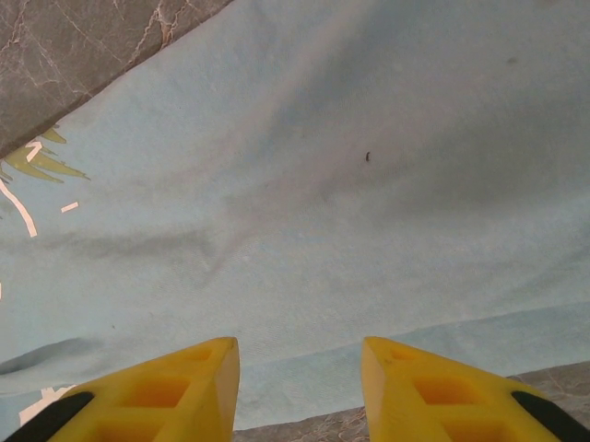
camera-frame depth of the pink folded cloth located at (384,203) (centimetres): Not in frame.
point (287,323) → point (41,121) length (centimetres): 16.6
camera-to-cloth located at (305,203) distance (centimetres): 15.3
